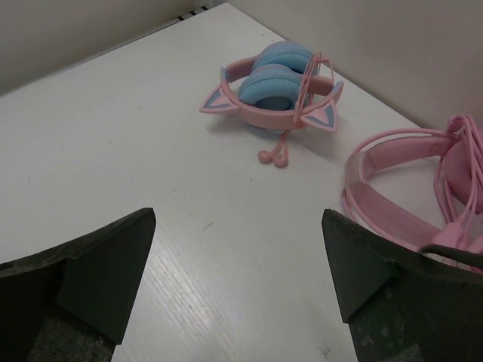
Along the tool axis, the all-pink headphones at <407, 188> sits beyond the tool tip by 141 millimetres.
To grasp the all-pink headphones at <407, 188>, the jaws have to slide right.
